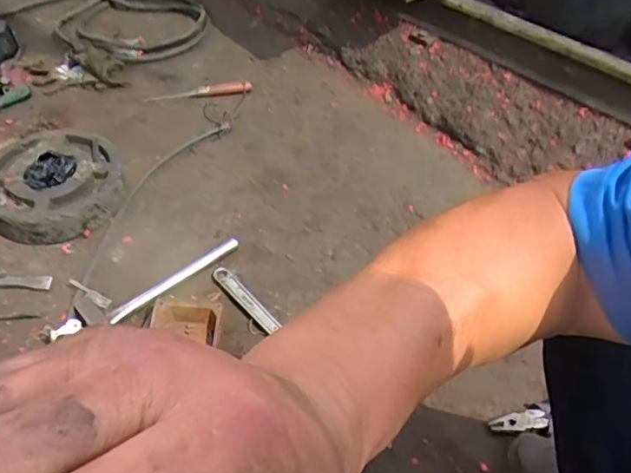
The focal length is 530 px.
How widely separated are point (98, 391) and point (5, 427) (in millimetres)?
18

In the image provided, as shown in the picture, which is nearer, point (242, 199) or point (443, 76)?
point (242, 199)

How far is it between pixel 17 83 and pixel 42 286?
70.5 cm

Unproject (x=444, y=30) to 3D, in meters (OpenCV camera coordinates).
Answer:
(0.327, -0.519, 1.360)

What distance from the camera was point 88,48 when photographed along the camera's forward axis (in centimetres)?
137.9

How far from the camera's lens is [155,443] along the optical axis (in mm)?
101

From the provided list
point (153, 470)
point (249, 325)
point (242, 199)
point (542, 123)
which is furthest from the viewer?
point (542, 123)

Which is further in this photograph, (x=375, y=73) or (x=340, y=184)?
(x=375, y=73)

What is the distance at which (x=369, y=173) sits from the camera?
1.12 m

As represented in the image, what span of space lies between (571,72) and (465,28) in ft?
1.00

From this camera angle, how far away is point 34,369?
0.12 metres

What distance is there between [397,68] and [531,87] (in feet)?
1.17

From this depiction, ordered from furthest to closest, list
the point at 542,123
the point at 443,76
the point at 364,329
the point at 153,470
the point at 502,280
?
the point at 443,76 → the point at 542,123 → the point at 502,280 → the point at 364,329 → the point at 153,470

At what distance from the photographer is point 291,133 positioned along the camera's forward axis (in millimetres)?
1210

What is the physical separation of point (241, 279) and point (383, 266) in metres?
0.66

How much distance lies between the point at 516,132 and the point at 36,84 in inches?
45.38

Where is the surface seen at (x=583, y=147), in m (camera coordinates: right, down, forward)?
(0.536, -0.178, 1.070)

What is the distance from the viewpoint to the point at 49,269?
888 millimetres

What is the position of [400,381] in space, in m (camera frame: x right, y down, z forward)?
(0.032, 0.054, 0.195)

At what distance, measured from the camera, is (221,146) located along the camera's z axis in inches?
45.00

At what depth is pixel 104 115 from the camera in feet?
4.17

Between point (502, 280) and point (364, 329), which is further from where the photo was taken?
point (502, 280)

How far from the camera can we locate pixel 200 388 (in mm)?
115
